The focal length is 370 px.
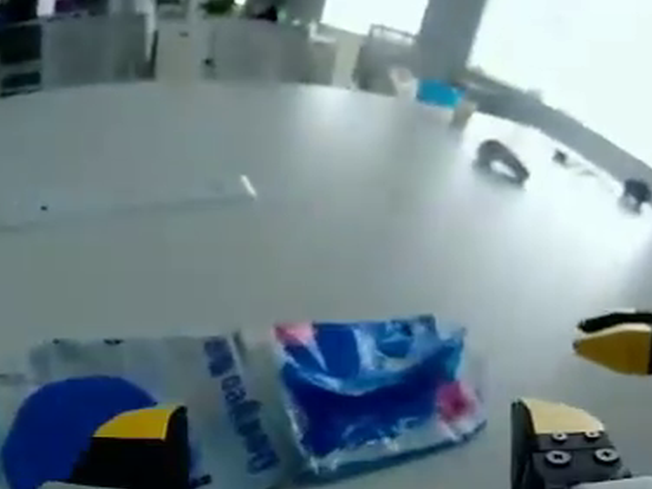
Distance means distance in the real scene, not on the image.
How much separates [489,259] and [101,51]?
1451 mm

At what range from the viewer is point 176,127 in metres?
0.527

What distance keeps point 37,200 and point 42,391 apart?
0.253 metres

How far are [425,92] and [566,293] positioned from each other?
1384mm

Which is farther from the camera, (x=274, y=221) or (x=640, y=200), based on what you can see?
(x=640, y=200)

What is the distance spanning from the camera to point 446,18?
7.856 feet

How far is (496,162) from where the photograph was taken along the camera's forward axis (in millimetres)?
749

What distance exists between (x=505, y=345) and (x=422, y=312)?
8.1 centimetres

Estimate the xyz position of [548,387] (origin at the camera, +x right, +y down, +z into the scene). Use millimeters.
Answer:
(184, 118, 249)

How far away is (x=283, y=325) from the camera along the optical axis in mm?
257

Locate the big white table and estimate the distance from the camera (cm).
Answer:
(321,191), 44.0 cm

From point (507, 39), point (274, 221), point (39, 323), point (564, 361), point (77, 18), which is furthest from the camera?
point (507, 39)

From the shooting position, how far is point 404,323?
274mm

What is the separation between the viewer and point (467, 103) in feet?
3.243

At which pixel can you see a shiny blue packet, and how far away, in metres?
(375,382), 0.207 metres

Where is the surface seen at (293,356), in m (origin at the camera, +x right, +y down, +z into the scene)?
(-0.020, 0.068, 0.219)

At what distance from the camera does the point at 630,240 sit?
0.616 meters

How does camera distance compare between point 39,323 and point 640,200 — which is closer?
point 39,323

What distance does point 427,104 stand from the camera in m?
1.134
